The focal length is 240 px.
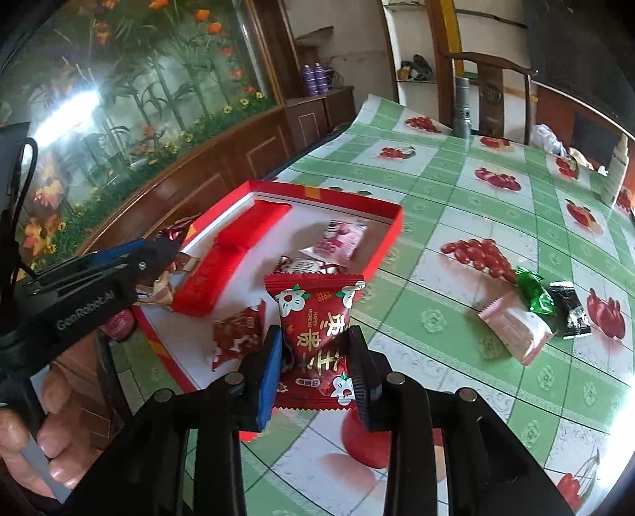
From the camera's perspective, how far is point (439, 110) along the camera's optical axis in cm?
105.7

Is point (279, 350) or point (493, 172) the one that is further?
point (493, 172)

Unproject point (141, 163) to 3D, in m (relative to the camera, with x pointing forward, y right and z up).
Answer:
(0.739, -0.695, 0.424)

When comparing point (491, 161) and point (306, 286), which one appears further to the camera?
point (491, 161)

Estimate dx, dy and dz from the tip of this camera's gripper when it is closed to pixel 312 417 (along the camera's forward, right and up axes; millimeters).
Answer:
(27, -2, -73)

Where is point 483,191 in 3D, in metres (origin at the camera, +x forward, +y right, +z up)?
(0.287, 0.252, 0.116)

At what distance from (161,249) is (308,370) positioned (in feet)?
0.413

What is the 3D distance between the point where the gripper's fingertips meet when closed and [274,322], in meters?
0.093

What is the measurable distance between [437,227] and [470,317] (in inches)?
4.73

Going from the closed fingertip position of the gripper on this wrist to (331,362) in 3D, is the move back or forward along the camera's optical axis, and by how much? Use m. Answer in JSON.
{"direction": "back", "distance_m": 0.022}

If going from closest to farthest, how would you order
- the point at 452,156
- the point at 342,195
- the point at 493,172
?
the point at 342,195, the point at 493,172, the point at 452,156

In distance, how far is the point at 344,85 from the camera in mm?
1372

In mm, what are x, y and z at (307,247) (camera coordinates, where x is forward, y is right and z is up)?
(267, -7, 23)

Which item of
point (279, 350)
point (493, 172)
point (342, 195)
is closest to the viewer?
point (279, 350)

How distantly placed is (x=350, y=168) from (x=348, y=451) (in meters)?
0.399

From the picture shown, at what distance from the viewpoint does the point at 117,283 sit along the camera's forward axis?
80 millimetres

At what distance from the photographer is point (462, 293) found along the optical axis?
194 mm

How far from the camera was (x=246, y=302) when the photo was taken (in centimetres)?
23.4

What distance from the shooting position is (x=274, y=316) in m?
0.218

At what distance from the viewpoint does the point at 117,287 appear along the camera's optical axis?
80mm

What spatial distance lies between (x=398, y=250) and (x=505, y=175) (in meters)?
0.293

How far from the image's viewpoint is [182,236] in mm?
168

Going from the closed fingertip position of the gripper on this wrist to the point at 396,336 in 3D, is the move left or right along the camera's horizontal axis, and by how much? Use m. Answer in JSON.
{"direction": "right", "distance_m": 0.065}

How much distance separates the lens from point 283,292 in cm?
11.9

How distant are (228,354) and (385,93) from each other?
68.24 inches

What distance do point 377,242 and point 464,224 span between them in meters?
0.117

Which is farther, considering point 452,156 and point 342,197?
point 452,156
